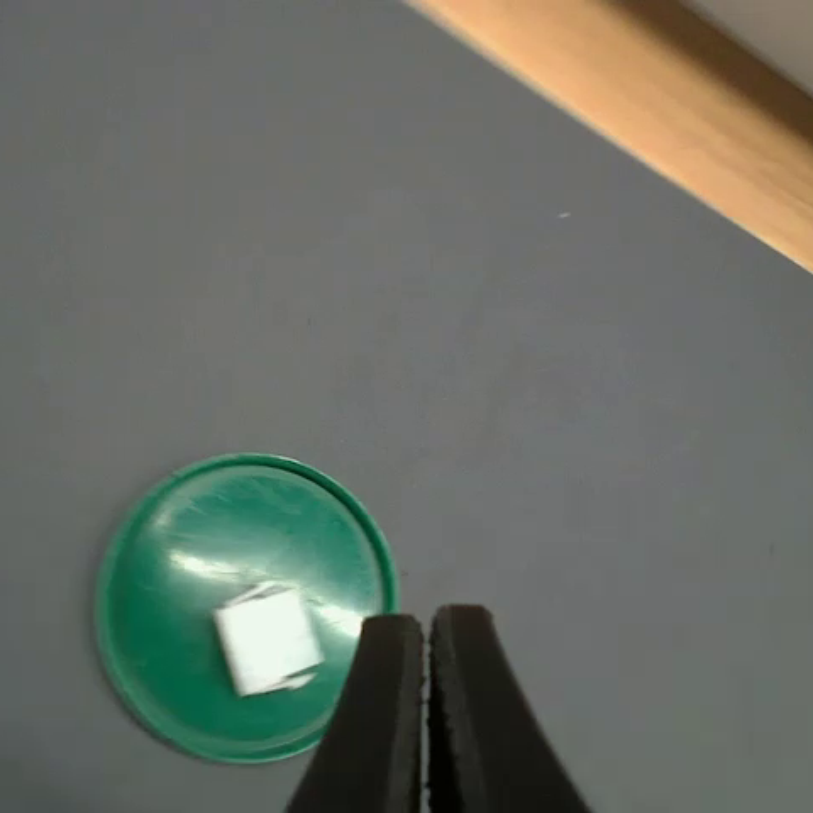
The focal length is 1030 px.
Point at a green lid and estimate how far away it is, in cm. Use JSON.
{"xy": [180, 652], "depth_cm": 28.9}
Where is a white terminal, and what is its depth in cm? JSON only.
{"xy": [268, 637], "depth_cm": 29.4}
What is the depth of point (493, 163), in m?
0.347
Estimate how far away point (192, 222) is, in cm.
31.9
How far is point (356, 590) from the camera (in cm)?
30.4
